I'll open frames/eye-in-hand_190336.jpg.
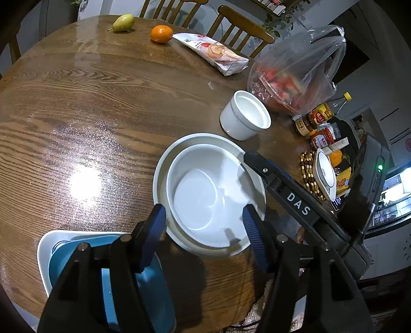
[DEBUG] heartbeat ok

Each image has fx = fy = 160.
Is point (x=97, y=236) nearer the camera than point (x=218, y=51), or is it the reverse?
point (x=97, y=236)
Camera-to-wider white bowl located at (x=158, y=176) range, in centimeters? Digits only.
13.8
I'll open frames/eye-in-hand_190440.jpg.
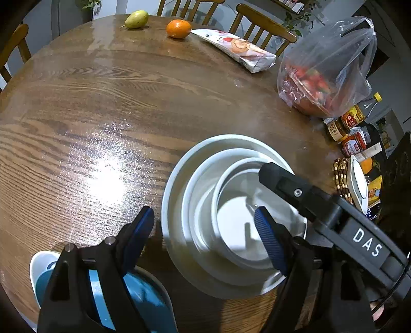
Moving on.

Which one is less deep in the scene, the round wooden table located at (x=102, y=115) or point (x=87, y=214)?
point (x=87, y=214)
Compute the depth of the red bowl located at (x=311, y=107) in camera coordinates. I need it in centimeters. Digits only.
28.5
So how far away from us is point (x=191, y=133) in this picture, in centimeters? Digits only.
19.1
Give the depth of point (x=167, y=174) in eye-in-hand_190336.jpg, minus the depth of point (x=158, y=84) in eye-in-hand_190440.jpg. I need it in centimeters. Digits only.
-5.9
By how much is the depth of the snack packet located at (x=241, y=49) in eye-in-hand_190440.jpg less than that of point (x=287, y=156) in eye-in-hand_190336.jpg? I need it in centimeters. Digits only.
9.4
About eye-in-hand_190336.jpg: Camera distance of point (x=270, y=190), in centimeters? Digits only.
11.5
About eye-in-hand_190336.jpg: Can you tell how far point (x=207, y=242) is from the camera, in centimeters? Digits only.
14.4
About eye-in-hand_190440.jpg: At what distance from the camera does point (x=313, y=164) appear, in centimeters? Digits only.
27.2
